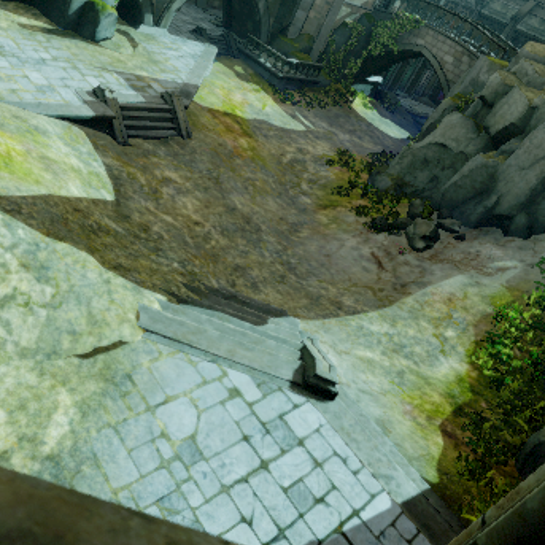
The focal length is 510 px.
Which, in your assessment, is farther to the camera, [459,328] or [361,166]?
[361,166]

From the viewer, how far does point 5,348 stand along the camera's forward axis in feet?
27.0

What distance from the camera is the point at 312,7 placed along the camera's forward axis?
32320 mm

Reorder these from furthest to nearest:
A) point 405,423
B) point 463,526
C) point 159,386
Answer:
point 405,423
point 463,526
point 159,386

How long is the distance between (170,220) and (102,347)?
6441 millimetres

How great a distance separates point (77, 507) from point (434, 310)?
1595 centimetres

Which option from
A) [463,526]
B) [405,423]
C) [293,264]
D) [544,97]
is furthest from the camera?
[544,97]

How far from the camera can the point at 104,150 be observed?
50.9ft

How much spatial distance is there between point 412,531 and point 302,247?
32.2 ft

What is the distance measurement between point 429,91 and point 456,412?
42455 mm

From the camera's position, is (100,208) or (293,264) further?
(293,264)

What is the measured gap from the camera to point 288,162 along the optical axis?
2328cm

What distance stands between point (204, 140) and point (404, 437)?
12821 mm

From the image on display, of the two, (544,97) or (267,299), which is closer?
(267,299)

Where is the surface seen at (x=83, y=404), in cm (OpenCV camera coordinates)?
(-308, 208, 826)

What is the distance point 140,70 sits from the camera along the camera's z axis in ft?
67.7

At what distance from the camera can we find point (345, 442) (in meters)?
10.2

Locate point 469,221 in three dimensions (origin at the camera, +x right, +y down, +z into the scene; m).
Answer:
(6.96, -1.96, 18.95)

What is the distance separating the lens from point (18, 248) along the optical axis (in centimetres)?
917

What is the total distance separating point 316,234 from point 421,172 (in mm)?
6996

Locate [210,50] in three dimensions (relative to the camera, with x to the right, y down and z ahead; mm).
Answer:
(-3573, -12746, 27403)

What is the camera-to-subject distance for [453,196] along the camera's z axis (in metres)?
19.6

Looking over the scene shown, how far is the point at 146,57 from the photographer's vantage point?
72.9 ft
